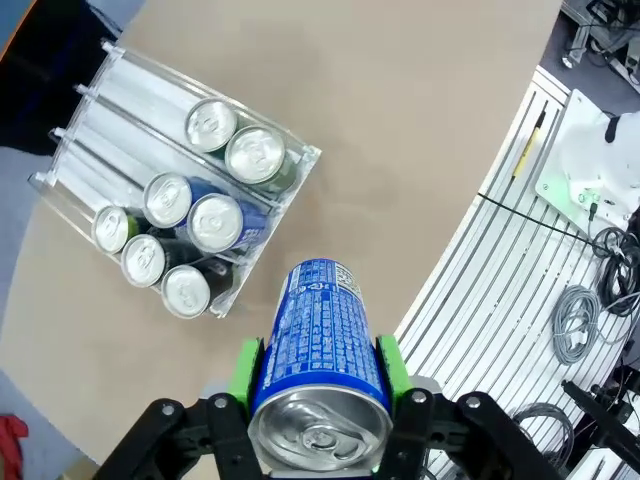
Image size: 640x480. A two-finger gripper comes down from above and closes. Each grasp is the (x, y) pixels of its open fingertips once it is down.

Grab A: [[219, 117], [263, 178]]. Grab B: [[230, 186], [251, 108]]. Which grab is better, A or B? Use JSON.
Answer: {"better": "B", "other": "too_narrow"}

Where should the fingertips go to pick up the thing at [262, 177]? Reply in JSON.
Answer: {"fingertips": [[219, 174], [260, 117]]}

